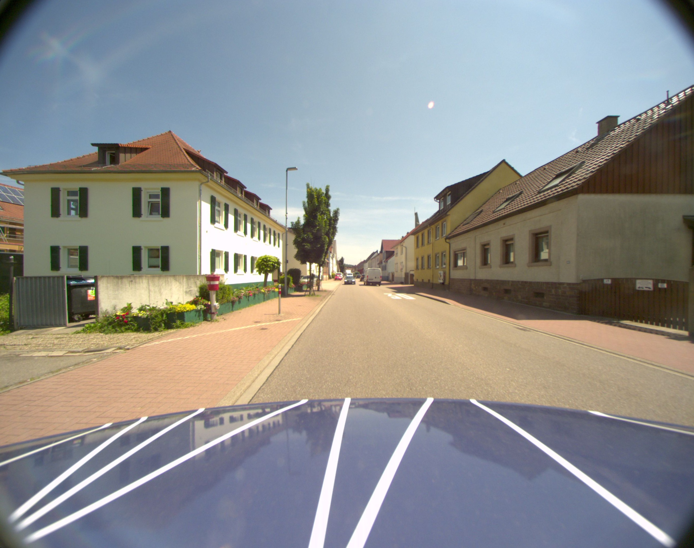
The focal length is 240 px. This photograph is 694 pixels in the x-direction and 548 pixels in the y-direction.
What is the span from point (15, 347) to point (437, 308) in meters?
13.9

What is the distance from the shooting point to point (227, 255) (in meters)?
18.3

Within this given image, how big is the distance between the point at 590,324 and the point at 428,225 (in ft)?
60.2

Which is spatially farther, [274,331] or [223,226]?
[223,226]

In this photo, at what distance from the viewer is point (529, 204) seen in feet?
37.8

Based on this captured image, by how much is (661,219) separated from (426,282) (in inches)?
723

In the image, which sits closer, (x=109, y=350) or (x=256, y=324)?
(x=109, y=350)

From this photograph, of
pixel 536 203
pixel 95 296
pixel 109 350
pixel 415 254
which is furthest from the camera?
pixel 415 254

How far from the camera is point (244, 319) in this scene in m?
8.35

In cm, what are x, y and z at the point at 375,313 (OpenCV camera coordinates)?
(117, 157, 1045)

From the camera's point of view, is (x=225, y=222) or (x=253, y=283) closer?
(x=225, y=222)

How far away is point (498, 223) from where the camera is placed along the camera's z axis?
544 inches

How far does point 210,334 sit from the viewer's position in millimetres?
6423

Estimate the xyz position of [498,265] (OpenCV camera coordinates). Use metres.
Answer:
(8.60, -0.64, 13.92)

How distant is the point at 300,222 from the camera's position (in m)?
15.0

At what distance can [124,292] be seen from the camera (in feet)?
25.2

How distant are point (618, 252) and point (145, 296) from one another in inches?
674

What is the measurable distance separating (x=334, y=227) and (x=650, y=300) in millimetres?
17363

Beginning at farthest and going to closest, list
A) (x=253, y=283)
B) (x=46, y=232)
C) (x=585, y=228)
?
(x=253, y=283) → (x=46, y=232) → (x=585, y=228)

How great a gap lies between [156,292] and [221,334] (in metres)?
4.55

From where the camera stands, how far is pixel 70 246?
594 inches

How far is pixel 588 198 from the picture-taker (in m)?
8.99

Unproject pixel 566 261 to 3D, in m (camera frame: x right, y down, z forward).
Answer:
(8.54, -0.59, 9.54)
